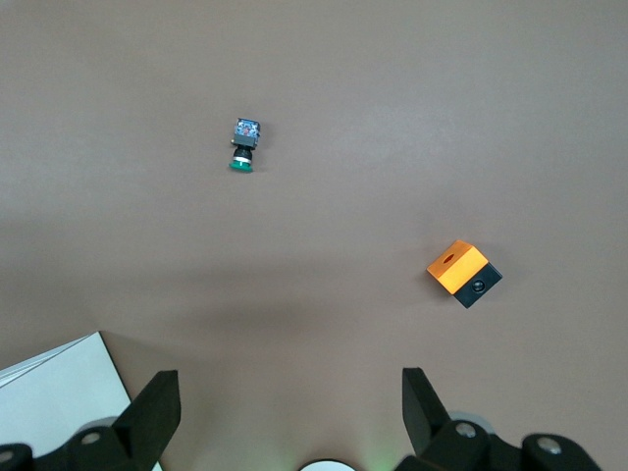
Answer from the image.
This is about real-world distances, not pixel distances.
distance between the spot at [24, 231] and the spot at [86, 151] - 19 cm
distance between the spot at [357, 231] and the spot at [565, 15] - 45 cm
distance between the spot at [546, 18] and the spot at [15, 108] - 87 cm
